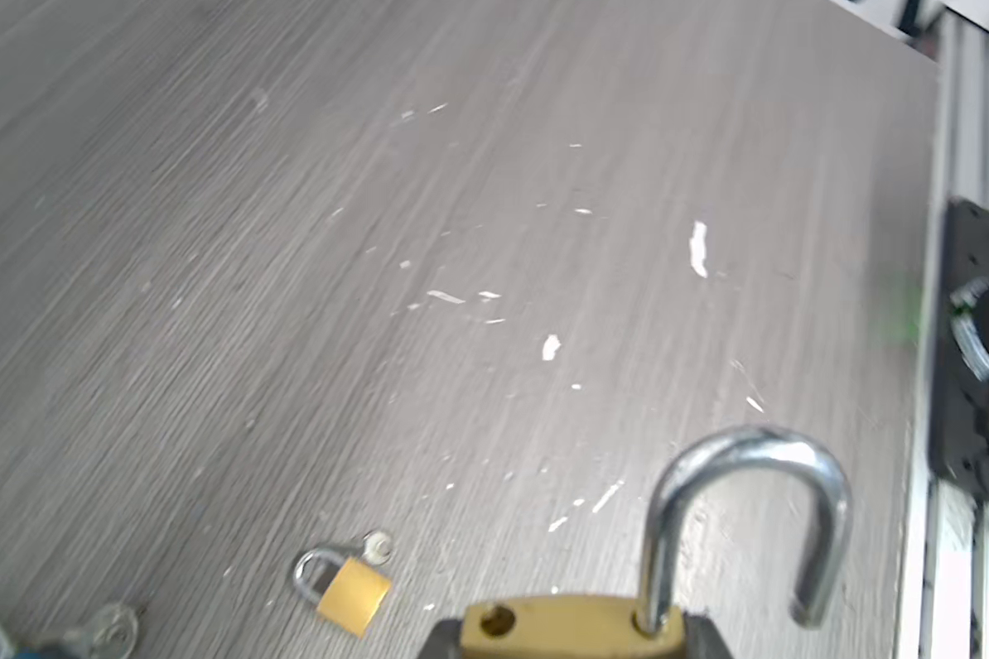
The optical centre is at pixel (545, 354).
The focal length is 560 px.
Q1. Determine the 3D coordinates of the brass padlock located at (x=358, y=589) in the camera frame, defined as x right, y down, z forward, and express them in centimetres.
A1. (-8.1, 9.0, 21.3)

